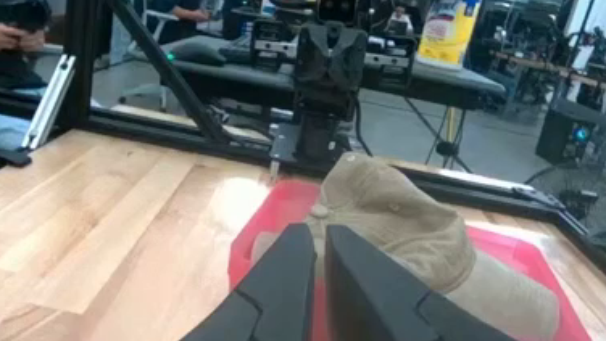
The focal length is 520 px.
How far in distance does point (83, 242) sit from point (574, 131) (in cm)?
464.4

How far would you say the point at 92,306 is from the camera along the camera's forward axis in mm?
389

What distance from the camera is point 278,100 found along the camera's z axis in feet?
3.69

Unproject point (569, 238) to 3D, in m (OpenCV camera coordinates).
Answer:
(0.370, 0.095, 0.747)

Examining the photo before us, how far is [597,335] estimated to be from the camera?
52.4 centimetres

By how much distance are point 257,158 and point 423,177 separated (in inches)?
10.39

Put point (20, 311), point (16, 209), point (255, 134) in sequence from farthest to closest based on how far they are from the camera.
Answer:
point (255, 134) → point (16, 209) → point (20, 311)

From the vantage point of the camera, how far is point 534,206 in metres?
0.79

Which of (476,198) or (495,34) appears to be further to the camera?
(495,34)

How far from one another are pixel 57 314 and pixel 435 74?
35.83 inches

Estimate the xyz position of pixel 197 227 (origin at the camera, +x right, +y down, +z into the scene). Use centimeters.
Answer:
(-11.2, 6.0, 54.7)

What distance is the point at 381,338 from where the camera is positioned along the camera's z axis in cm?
7.0

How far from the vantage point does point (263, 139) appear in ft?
2.78

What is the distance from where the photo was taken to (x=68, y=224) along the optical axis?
498 mm

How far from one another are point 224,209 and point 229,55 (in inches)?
26.47

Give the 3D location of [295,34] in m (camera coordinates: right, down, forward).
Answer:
(-0.009, -0.159, 0.604)

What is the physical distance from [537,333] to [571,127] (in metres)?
4.55

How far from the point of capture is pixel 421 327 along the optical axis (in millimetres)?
65

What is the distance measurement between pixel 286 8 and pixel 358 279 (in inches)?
23.15

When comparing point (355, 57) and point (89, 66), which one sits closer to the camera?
point (355, 57)

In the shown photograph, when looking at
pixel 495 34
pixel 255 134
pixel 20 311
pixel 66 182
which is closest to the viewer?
pixel 20 311

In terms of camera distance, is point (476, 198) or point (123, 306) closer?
point (123, 306)

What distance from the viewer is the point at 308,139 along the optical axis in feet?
2.50
